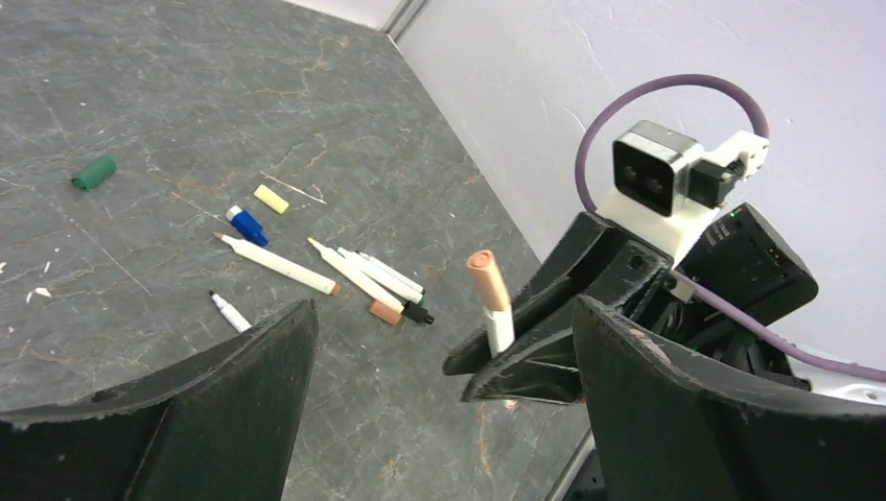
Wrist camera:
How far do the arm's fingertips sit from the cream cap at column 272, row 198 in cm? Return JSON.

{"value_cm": 31.2}

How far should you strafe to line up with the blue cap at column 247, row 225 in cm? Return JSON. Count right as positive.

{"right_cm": -16.5}

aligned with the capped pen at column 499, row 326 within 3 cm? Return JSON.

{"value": false}

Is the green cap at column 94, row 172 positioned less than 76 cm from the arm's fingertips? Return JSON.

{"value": true}

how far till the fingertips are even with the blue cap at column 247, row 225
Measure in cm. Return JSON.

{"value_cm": 17.4}

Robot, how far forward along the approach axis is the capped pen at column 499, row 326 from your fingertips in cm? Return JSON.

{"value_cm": 3.0}

